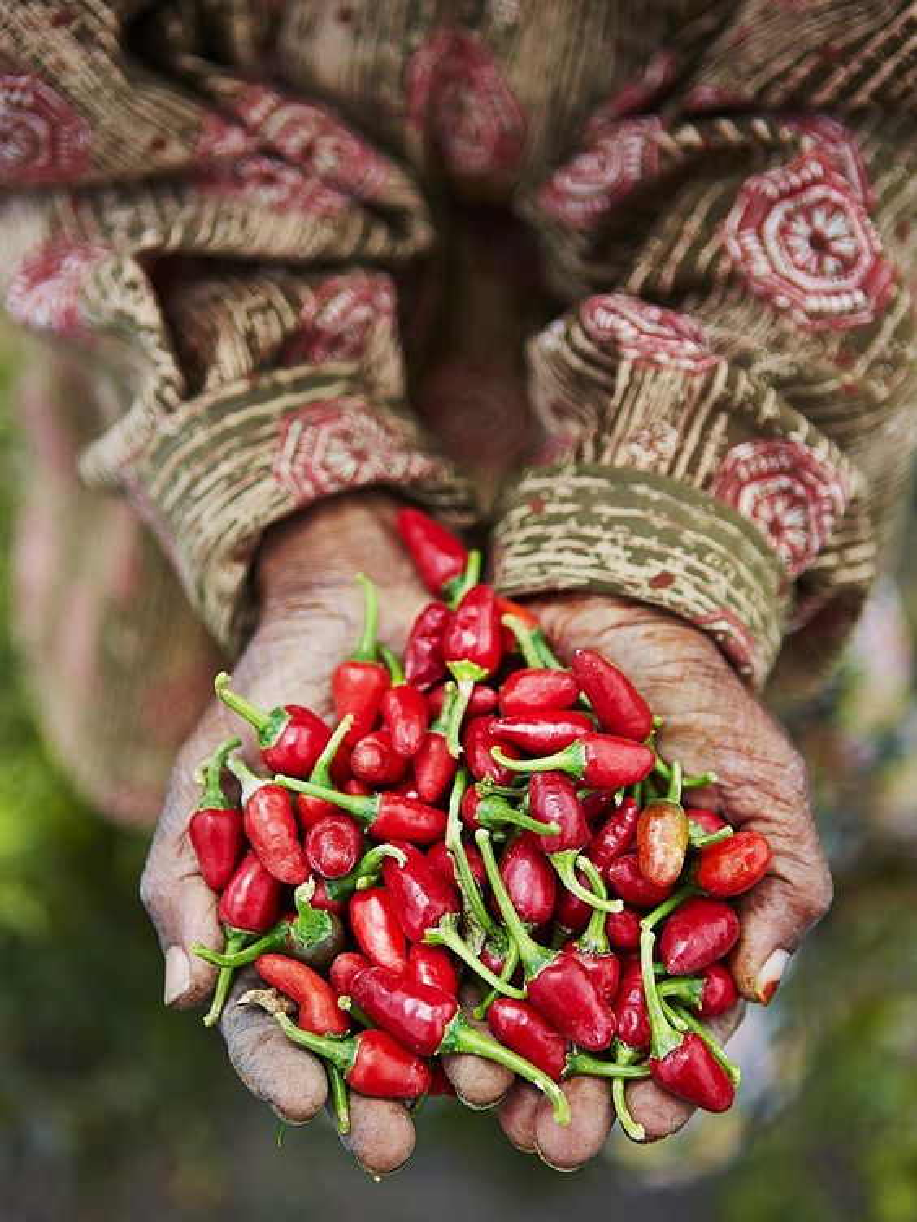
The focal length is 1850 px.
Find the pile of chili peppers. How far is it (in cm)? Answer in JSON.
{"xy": [477, 865], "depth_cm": 49.2}
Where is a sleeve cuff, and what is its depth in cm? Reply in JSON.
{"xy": [272, 476], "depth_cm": 54.3}
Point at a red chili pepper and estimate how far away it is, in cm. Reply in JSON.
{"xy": [441, 1027], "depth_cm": 46.8}
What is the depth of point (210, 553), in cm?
54.8
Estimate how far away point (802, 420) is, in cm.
52.4
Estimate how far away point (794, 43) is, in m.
0.538
